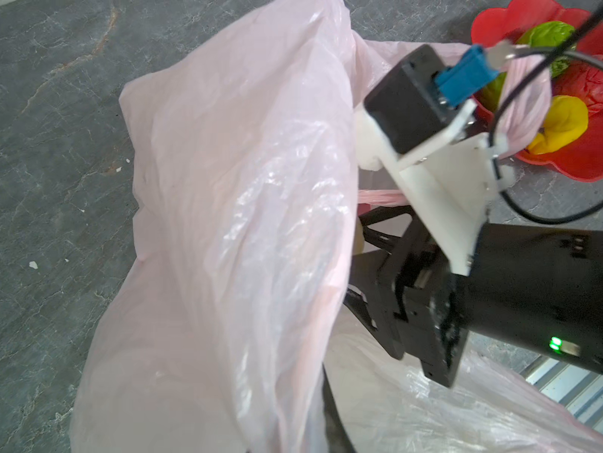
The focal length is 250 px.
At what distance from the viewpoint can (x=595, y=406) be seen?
1.017 feet

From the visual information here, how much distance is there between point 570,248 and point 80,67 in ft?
1.639

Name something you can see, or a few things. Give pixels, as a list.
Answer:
- crinkly pale-pink plastic bag [238, 219]

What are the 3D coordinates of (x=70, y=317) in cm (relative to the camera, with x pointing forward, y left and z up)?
(27.9, 25.0, -9.1)

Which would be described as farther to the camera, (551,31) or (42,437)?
(551,31)

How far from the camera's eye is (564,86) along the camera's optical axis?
32.8cm

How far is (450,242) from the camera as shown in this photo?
0.118 m

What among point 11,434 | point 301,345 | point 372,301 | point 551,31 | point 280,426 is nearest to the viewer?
point 280,426

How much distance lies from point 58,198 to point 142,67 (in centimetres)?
18.6

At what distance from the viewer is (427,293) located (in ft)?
0.375

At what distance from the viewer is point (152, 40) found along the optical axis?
0.337 meters

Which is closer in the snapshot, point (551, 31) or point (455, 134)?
point (455, 134)

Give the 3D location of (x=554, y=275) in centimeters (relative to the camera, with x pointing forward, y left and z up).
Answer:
(10.4, -10.4, -1.9)

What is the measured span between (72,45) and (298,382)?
47.5 centimetres

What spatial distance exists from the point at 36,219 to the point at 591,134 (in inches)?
27.99

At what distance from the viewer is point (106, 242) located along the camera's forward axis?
29.3 centimetres

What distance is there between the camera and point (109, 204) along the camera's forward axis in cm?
30.0

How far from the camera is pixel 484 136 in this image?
10.7 cm
